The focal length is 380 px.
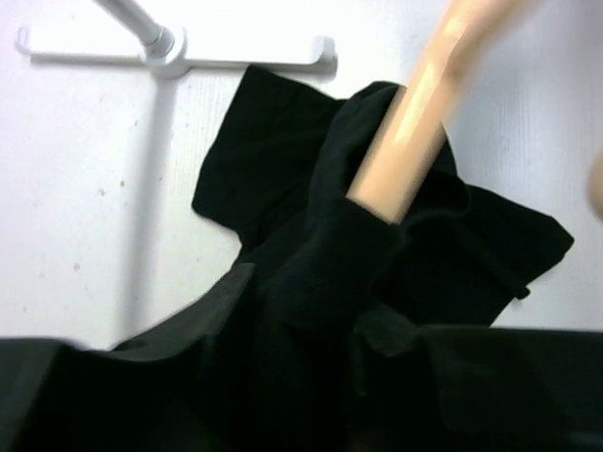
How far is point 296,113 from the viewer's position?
38.8 cm

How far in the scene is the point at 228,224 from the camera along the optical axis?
39.6cm

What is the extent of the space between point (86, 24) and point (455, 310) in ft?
1.715

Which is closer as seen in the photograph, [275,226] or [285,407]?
[285,407]

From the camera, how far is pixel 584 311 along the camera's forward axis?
336mm

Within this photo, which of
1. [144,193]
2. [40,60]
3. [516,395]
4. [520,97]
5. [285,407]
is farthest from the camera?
[40,60]

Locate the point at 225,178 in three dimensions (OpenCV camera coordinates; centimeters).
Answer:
(-7.9, -5.0, 39.9)

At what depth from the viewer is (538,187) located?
0.352 metres

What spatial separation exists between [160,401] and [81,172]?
46.1cm

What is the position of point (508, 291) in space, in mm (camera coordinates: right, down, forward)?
(187, 59, 341)

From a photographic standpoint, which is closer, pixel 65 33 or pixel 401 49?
pixel 401 49

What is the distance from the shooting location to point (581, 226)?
13.49 inches

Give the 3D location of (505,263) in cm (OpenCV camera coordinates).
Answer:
(18.5, 3.4, 34.2)

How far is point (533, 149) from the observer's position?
356mm

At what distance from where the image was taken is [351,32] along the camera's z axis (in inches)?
15.60

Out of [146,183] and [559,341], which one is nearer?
[559,341]

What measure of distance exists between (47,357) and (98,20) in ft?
1.766

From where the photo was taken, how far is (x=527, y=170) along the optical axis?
355 millimetres

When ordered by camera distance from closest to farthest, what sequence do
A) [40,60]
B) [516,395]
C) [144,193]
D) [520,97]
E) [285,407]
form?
[516,395], [285,407], [520,97], [144,193], [40,60]

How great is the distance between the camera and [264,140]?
39.3 centimetres

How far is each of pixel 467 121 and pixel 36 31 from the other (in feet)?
1.624

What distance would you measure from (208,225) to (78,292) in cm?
17.2

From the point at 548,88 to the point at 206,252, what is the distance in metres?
0.373
